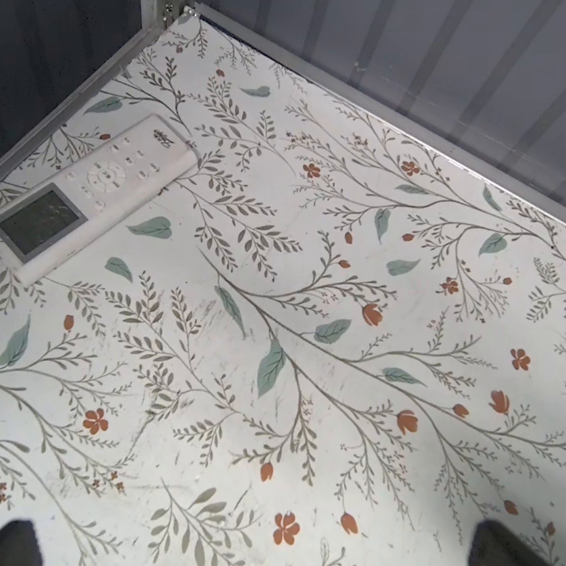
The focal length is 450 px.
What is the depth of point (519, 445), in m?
0.311
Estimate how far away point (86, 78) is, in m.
0.443
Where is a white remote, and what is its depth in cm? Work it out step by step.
Location: (97, 191)
Edge pixels: (1, 257), (176, 131)
Size in pixels = √((176 − 1)² + (257 − 131)²) = 216 px
Actual size ≈ 15.3 cm
Depth = focal length × actual size ÷ size in pixels = 450 × 15.3 ÷ 216 = 31.9 cm
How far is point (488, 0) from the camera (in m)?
0.360
